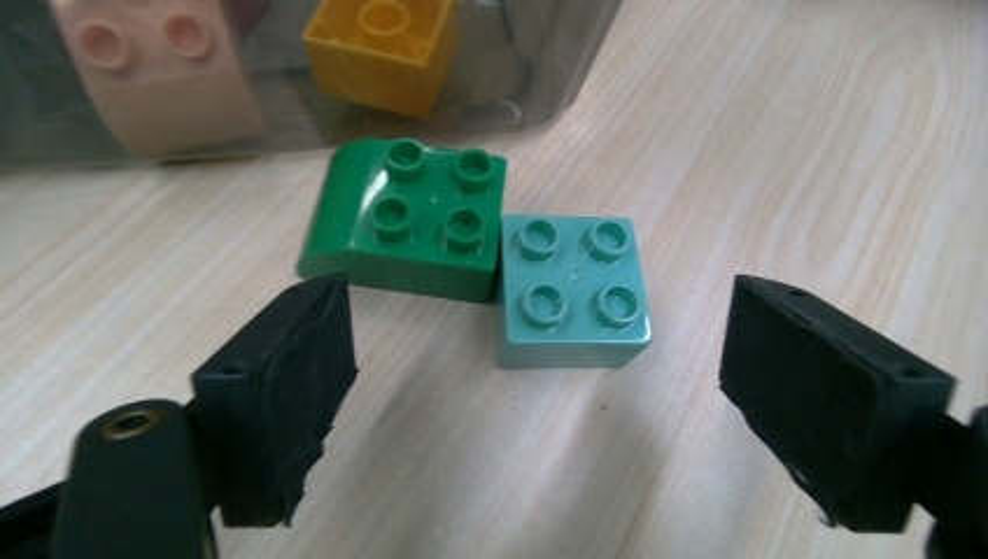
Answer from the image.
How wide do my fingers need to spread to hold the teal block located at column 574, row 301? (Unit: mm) about 32 mm
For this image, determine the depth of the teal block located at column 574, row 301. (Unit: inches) about 4.4 in
